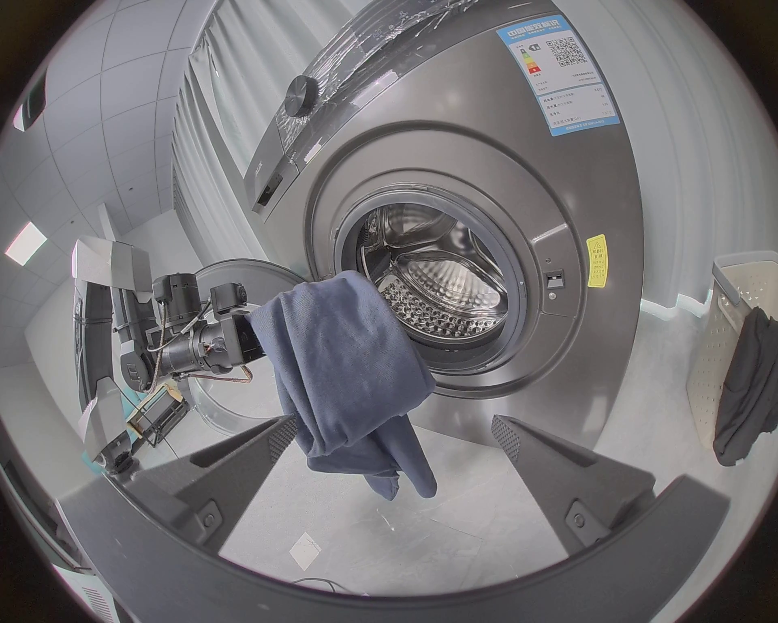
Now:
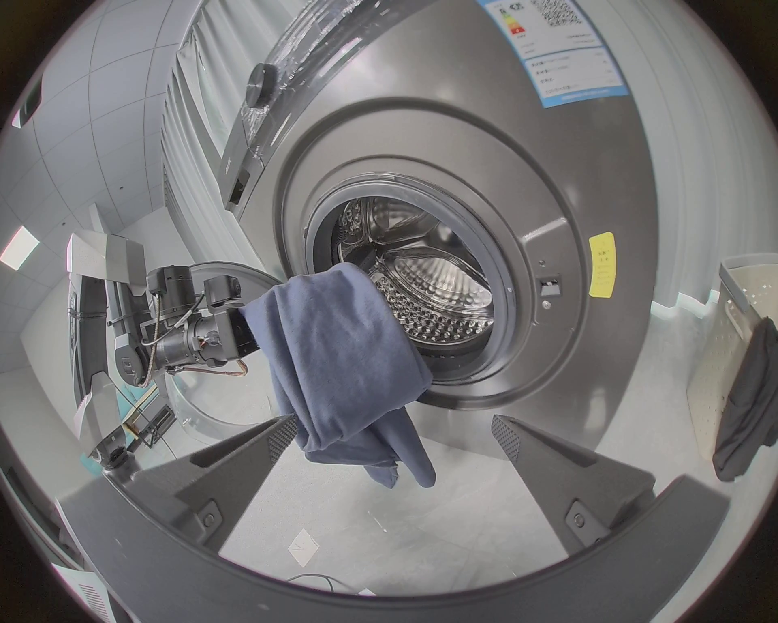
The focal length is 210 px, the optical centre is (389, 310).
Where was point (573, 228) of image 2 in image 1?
[573, 232]
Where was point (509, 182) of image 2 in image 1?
[521, 194]
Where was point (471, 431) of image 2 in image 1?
[481, 421]
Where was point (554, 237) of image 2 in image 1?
[557, 239]
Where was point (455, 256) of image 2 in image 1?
[465, 258]
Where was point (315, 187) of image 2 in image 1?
[348, 193]
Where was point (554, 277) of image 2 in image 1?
[558, 272]
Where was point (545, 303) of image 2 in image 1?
[551, 294]
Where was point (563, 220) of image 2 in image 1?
[565, 226]
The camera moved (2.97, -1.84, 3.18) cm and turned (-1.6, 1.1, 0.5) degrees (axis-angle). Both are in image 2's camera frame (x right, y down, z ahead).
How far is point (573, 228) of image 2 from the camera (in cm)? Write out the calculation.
In image 1: (573, 232)
Lens distortion: too large to triangulate
Estimated depth: about 12.0 cm
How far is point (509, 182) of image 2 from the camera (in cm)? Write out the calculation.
In image 1: (521, 194)
Lens distortion: too large to triangulate
Estimated depth: about 13.1 cm
